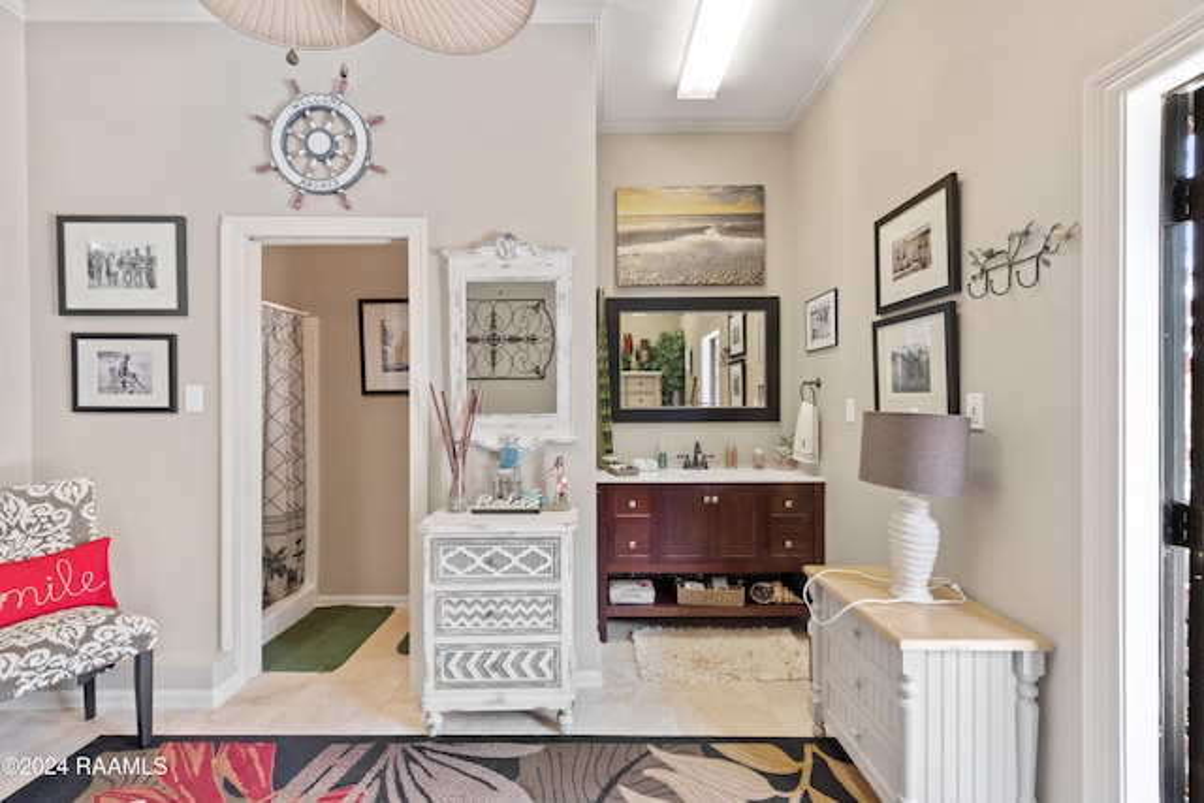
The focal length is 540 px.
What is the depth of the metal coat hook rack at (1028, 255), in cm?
160.8
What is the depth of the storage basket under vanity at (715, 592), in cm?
303.5
